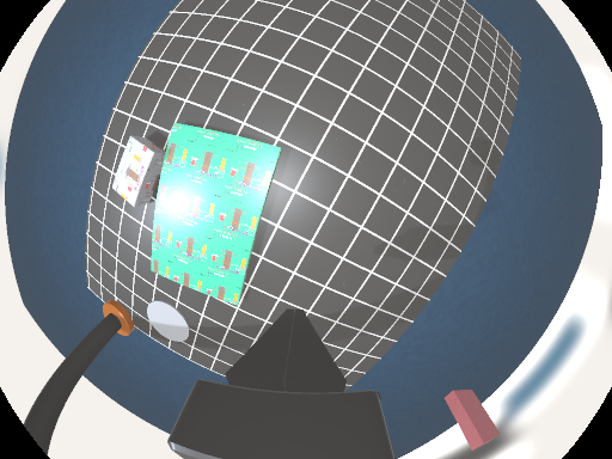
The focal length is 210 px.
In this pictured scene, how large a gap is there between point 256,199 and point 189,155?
0.111 meters

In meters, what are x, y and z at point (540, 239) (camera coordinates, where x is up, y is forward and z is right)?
(-0.095, 1.126, 2.203)

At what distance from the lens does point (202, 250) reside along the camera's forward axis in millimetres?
275

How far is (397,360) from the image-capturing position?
1331 mm

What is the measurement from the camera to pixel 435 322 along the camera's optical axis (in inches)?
49.12

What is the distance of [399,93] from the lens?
9.49 inches

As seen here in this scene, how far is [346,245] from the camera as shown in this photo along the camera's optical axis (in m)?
0.295

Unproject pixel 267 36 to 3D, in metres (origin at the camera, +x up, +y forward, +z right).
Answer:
(0.277, 0.215, -0.056)

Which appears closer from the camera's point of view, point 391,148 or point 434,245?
point 391,148

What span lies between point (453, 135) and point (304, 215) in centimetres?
26.6

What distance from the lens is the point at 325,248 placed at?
29.6 centimetres

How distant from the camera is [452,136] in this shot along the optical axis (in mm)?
256

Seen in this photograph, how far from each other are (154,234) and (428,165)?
0.420 meters

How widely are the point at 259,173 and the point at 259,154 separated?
24mm

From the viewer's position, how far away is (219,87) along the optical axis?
9.22 inches

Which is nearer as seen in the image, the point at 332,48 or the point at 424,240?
the point at 332,48

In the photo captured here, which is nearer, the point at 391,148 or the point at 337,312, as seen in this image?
the point at 391,148
